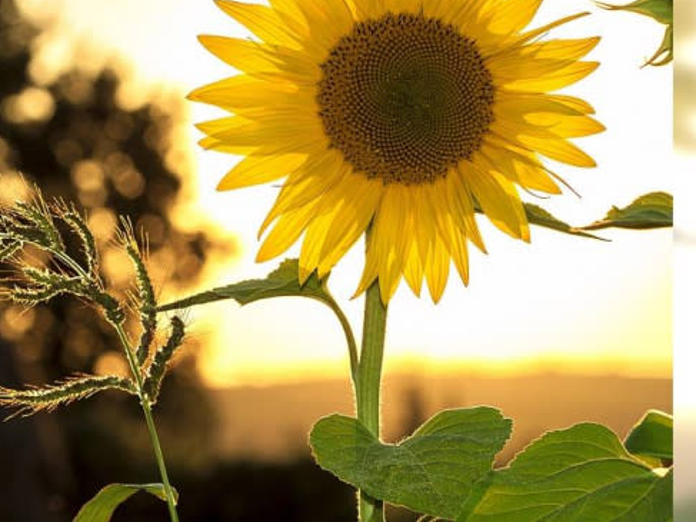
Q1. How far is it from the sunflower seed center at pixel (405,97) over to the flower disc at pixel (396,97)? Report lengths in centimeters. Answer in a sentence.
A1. As the crow flies, the sunflower seed center at pixel (405,97) to the flower disc at pixel (396,97) is 0.4cm.

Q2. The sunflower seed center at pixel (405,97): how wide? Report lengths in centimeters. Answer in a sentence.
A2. The breadth of the sunflower seed center at pixel (405,97) is about 7.9cm.

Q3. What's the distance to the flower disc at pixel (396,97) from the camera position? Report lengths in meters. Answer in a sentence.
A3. In this image, the depth of the flower disc at pixel (396,97) is roughly 0.915m.

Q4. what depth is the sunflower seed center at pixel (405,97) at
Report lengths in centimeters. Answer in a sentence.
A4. In this image, the depth of the sunflower seed center at pixel (405,97) is roughly 91.5cm.

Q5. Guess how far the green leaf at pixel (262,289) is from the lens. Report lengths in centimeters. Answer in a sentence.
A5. The distance between the lens and the green leaf at pixel (262,289) is 85.9cm.

